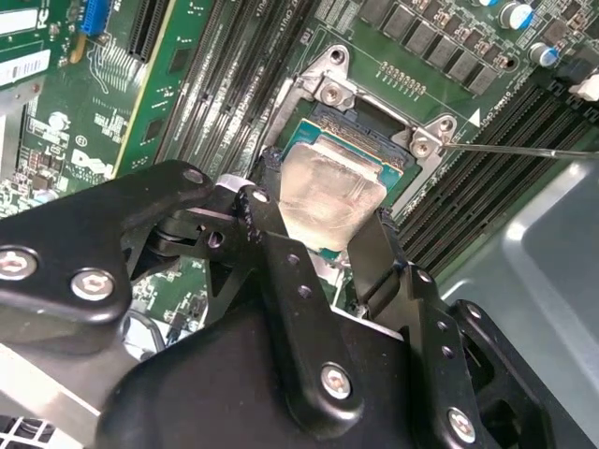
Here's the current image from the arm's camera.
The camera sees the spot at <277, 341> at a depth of 2.7 inches.
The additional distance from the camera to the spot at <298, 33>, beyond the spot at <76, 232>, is 2.8 inches.
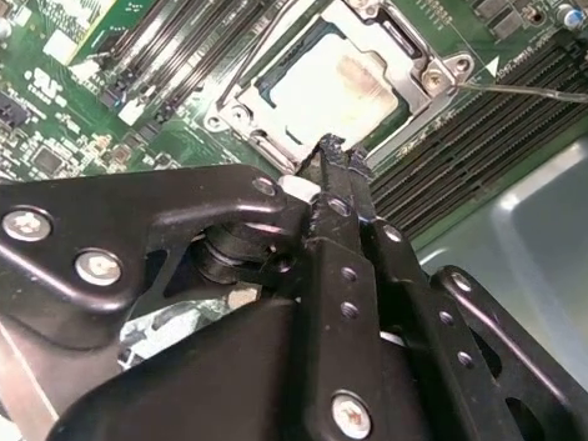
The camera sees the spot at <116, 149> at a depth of 9.1 inches.
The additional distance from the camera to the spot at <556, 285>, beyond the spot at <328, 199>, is 2.2 inches.
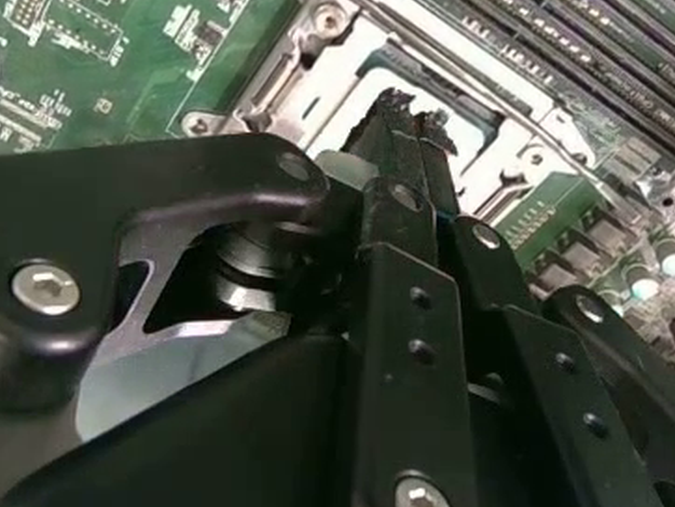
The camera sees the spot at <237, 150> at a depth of 4.2 inches.
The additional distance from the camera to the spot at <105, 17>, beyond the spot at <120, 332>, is 4.0 inches.
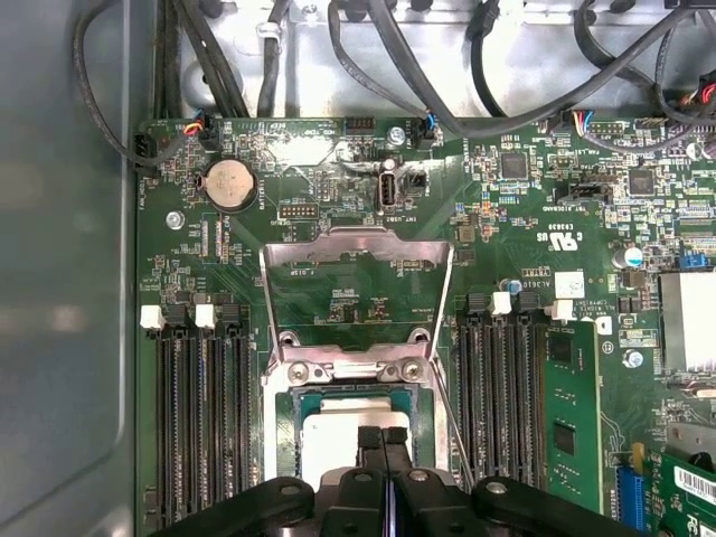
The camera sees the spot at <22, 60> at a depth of 4.8 inches.
